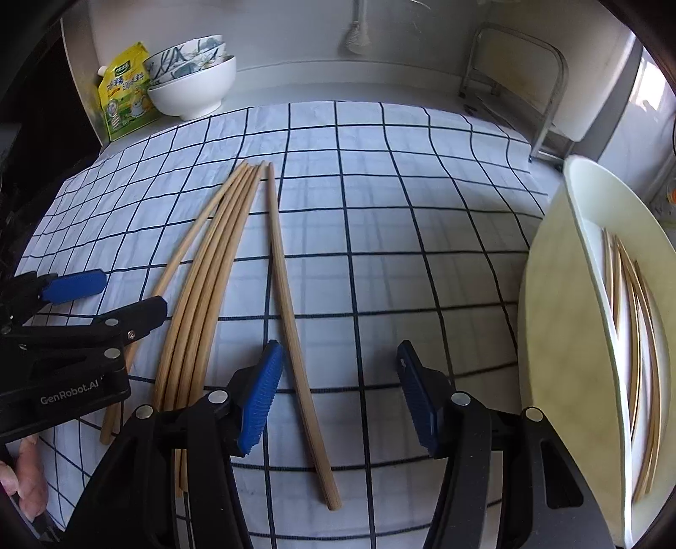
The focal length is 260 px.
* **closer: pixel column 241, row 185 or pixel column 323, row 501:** Pixel column 323, row 501.
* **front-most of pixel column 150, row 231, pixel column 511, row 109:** Pixel column 150, row 231.
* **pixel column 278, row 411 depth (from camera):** 0.111 meters.
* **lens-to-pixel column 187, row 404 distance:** 0.106 meters.
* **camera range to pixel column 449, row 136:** 0.216 meters.
